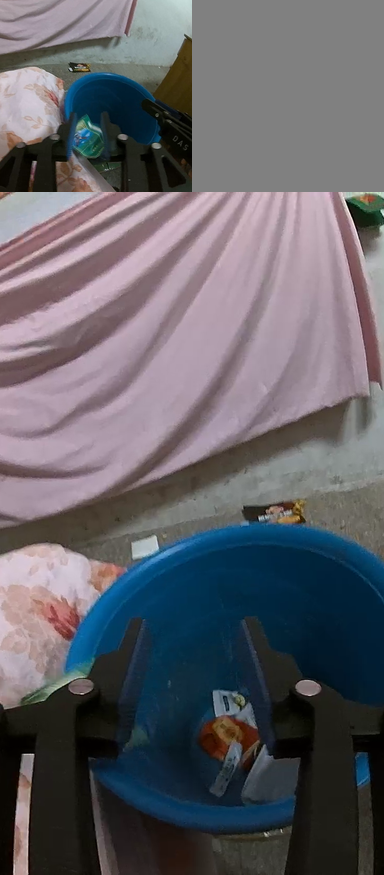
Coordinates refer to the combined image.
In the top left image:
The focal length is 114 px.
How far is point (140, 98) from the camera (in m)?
0.339
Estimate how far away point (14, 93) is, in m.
0.182
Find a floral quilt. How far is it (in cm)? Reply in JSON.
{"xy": [3, 95], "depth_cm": 17.5}
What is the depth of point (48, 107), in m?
0.197
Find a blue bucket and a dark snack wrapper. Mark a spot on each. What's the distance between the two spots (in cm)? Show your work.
Blue bucket: pixel (105, 75), depth ≈ 35.3 cm
Dark snack wrapper: pixel (80, 67), depth ≈ 115.7 cm
Gap in the image plane ≈ 20.2 cm
Depth gap = 115.7 - 35.3 = 80.4 cm
Distance = sqrt(gap in the image plane^2 + depth gap^2) = sqrt(20.2^2 + 80.4^2) = 82.9 cm
